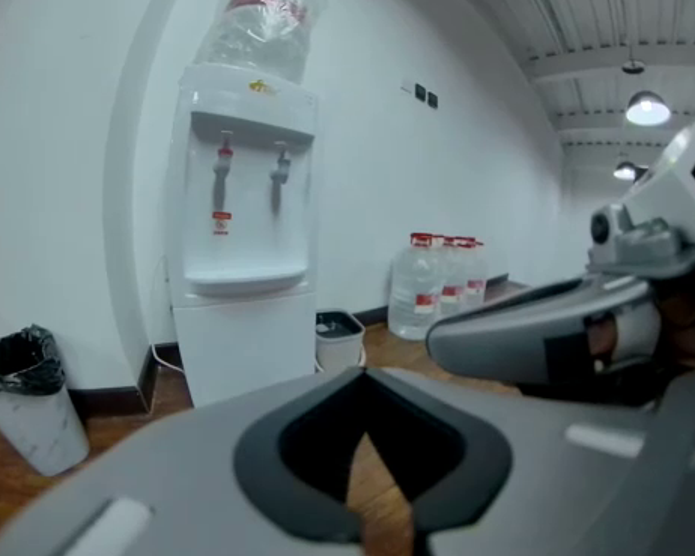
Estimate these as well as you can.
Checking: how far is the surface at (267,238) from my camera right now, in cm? 43.6 centimeters
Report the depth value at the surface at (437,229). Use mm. 1333 millimeters
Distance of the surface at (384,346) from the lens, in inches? 38.4 inches
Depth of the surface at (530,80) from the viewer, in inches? 84.7 inches
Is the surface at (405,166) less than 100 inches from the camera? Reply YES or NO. YES
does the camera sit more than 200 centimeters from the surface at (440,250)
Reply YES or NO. NO
